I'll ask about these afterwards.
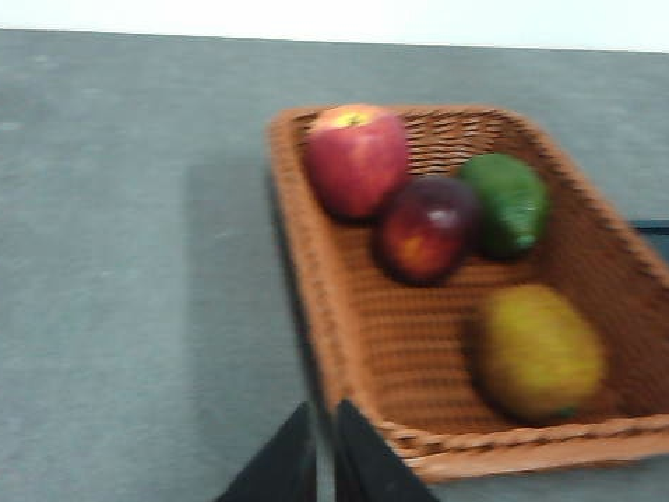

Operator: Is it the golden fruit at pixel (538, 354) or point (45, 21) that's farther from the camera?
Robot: point (45, 21)
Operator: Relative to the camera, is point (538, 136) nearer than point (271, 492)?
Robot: No.
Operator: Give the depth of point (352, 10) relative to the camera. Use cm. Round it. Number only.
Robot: 71
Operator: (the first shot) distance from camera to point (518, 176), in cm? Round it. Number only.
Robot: 40
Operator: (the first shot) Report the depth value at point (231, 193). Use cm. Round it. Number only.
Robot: 46
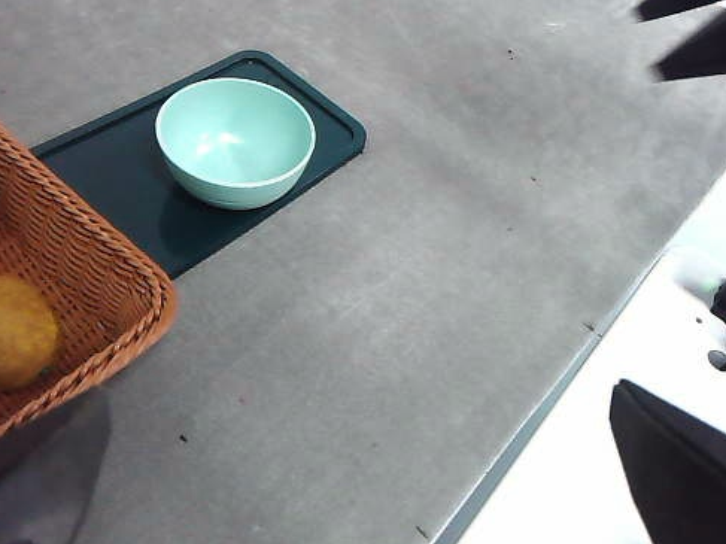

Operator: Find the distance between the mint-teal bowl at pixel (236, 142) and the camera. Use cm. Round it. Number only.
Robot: 57
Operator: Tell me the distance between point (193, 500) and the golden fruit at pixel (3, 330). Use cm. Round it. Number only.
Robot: 15
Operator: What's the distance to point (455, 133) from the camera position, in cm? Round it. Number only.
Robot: 65
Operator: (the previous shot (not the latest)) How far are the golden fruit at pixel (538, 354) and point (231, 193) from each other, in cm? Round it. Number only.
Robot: 26
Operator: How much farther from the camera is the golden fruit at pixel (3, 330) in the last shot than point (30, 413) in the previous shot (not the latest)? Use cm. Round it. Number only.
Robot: 9
